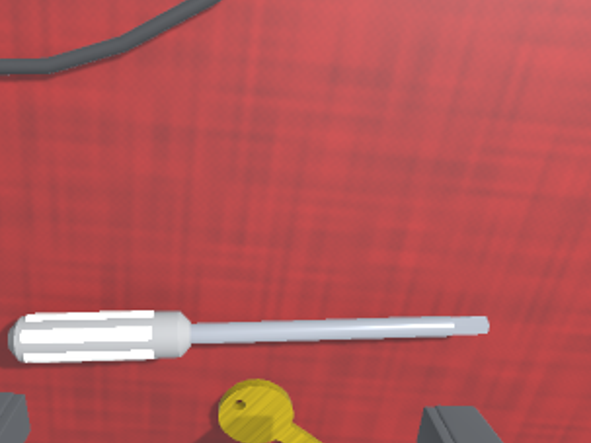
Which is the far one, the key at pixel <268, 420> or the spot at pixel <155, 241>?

the key at pixel <268, 420>

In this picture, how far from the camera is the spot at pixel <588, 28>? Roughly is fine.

13 centimetres

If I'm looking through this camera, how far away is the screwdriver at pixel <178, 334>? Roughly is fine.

13 centimetres

